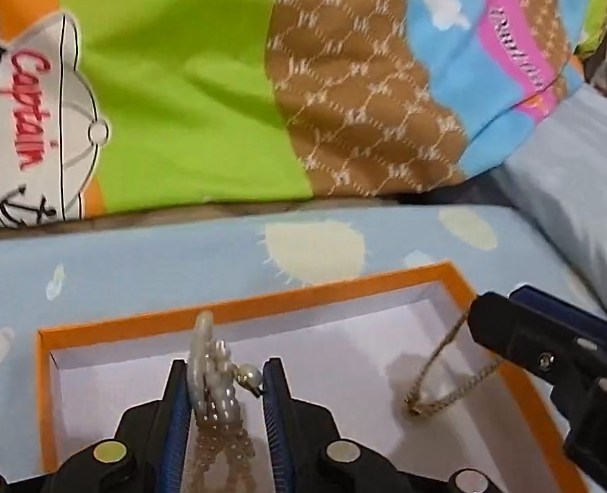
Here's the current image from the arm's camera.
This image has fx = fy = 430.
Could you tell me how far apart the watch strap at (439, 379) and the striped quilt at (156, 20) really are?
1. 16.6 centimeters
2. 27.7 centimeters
2. 27.7 centimeters

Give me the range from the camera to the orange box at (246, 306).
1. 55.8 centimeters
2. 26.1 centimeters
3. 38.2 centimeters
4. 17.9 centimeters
4. 17.9 centimeters

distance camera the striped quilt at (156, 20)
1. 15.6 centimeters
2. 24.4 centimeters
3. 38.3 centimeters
2. 24.4 centimeters

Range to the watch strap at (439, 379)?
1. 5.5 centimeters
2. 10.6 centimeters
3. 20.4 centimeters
3. 20.4 centimeters

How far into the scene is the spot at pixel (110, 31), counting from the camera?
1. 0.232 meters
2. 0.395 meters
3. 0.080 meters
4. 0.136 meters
1. 0.232 meters

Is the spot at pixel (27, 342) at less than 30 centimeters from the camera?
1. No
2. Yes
2. Yes

